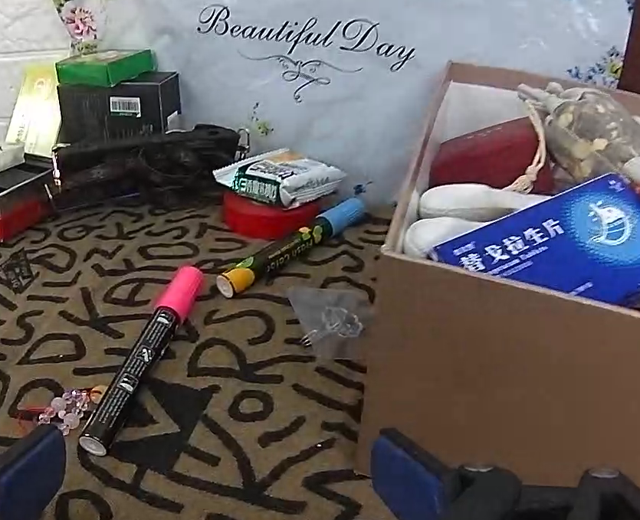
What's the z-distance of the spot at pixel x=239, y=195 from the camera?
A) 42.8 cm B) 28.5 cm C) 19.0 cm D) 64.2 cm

A

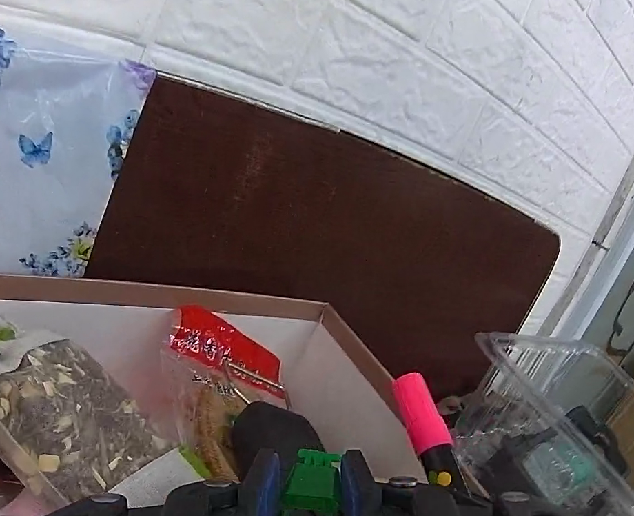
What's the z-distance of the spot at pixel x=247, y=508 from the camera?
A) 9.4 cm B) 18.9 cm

A

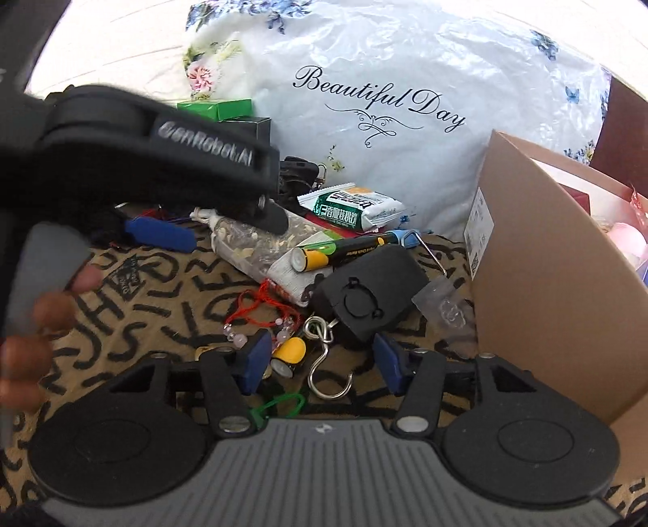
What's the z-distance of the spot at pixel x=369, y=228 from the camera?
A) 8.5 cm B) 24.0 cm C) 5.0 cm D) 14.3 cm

B

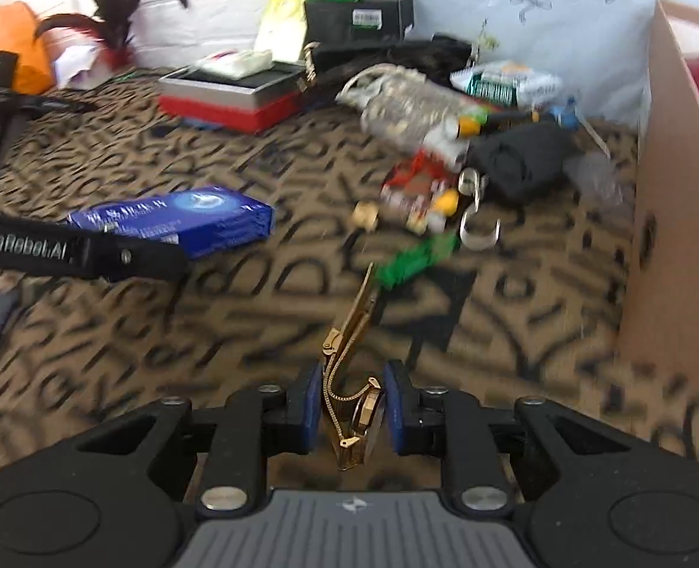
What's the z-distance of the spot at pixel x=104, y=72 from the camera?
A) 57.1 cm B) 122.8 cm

A

